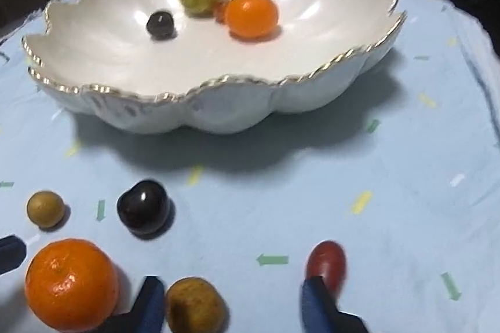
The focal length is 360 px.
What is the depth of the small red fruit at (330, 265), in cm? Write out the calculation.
Real span ≈ 1.9 cm
Edges: (310, 253), (346, 276)
Apparent span = √((346 - 310)² + (276 - 253)²) = 43 px
Depth = focal length × real span / apparent span = 360 × 1.9 / 43 = 15.9 cm
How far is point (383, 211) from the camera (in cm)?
17.6
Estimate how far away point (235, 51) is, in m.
0.275
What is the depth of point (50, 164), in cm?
22.4
